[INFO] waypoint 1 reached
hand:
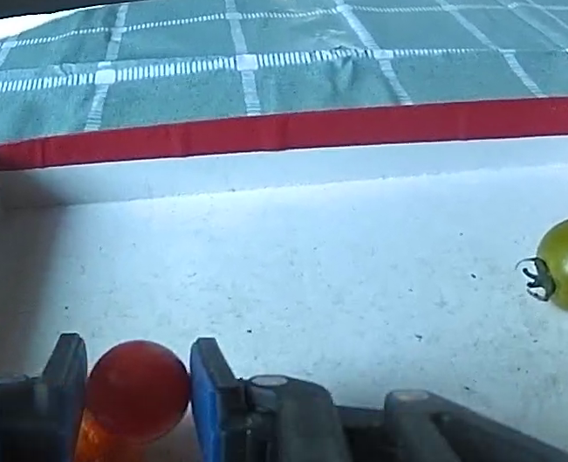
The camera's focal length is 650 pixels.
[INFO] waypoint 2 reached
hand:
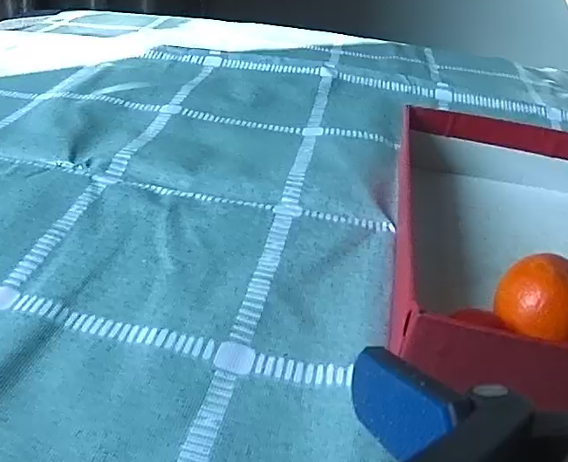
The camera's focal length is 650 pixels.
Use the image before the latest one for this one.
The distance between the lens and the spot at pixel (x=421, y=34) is 45 cm.
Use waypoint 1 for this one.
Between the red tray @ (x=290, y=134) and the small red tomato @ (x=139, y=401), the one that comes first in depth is the small red tomato.
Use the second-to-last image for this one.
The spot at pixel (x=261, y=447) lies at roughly 10 cm from the camera.
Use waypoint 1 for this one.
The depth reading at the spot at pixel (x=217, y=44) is 44 cm.
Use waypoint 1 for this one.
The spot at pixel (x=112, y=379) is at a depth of 13 cm.
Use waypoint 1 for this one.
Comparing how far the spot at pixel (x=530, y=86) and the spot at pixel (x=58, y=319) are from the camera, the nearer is the spot at pixel (x=58, y=319).
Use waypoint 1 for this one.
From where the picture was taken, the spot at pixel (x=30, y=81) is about 39 cm away.
